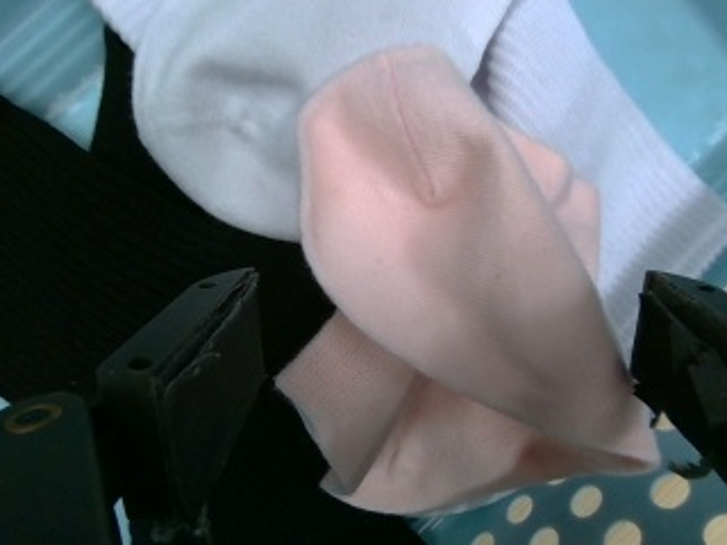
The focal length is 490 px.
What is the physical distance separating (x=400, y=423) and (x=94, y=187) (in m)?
0.10

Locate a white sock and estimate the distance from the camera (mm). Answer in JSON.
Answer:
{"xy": [219, 112], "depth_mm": 121}

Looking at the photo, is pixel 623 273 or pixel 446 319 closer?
pixel 446 319

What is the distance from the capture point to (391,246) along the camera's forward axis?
9.5cm

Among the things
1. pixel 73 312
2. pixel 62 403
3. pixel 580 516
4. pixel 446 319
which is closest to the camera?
pixel 62 403

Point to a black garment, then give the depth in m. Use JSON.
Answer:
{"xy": [28, 214], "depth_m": 0.140}

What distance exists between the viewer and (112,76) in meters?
0.14

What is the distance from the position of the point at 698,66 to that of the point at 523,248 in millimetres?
123

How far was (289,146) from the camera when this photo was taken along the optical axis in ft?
0.40

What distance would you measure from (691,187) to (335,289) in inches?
4.77

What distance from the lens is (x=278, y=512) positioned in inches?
5.72

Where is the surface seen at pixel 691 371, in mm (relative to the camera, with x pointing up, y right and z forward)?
(-16, 52, 73)

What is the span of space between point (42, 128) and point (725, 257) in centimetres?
20.0

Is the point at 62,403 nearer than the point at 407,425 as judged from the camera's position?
Yes

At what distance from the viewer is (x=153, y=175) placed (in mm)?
134

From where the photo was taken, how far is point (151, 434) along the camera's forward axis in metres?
0.07

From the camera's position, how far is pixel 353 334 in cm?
11.6

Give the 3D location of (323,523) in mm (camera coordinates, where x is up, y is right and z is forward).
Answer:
(-74, -11, 146)

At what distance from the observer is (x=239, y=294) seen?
0.301 feet
